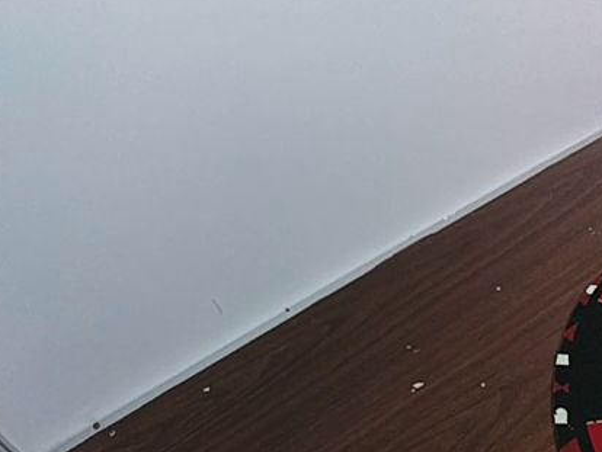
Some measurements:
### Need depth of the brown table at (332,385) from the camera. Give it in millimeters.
roughly 418 mm

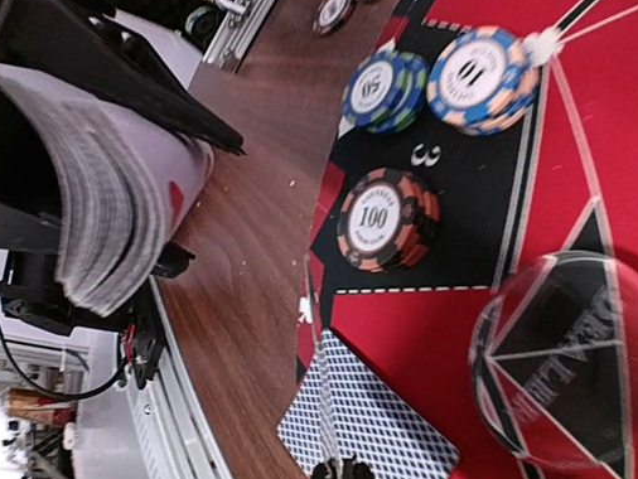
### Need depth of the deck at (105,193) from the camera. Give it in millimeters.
roughly 81 mm

